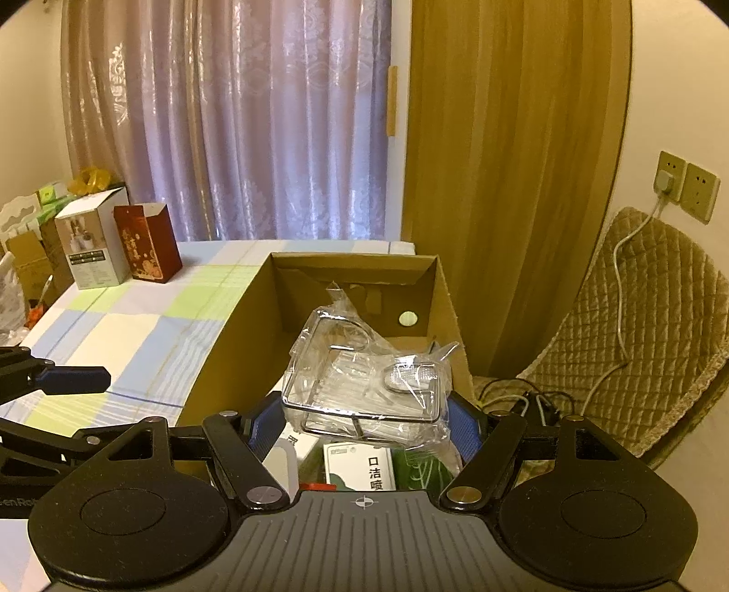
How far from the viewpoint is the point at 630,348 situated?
48.0cm

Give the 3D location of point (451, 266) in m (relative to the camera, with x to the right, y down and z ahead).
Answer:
(0.197, -0.111, 0.743)

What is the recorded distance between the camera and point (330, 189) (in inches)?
57.21

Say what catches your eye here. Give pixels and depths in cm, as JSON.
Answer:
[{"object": "white carton", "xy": [91, 244], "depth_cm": 51.0}, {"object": "quilted chair", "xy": [647, 328], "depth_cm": 44.2}, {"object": "open cardboard box", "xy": [228, 345], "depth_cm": 29.7}, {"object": "green leaf", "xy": [422, 472], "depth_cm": 22.9}, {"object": "dark red gift box", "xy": [146, 244], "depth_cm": 53.0}]

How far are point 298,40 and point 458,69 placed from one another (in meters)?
0.97

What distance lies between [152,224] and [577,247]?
91.2 centimetres

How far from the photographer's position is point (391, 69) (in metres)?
0.77

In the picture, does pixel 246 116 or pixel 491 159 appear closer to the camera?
pixel 491 159

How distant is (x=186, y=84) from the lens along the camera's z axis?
1084mm

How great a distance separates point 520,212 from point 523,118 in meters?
0.21

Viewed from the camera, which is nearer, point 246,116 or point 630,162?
point 630,162

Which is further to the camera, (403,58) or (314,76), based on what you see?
(314,76)

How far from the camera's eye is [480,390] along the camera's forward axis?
0.79 meters

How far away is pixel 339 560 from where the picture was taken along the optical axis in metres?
0.04

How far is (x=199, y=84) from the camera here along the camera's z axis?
1095 millimetres

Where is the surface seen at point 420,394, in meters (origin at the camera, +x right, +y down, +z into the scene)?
(0.022, 0.030, 0.126)

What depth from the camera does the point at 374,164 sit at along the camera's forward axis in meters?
1.37

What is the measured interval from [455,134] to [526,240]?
0.952 feet
